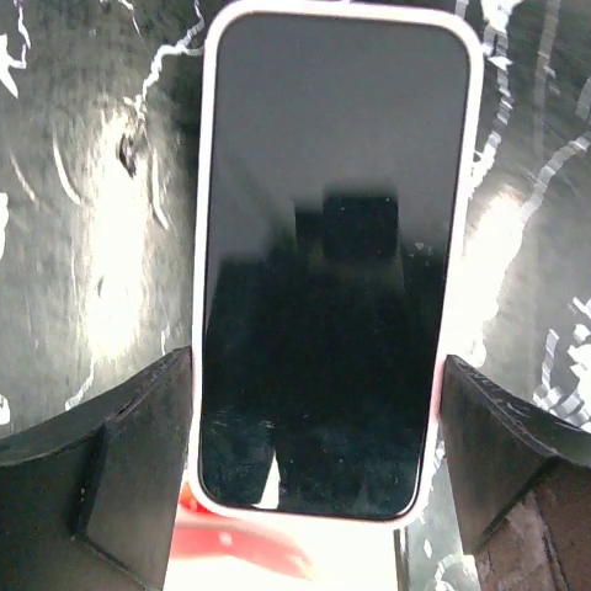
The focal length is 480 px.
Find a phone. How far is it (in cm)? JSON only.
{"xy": [340, 105], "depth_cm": 12.7}
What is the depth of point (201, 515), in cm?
21.6
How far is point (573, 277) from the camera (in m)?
0.20
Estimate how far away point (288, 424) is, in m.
0.14
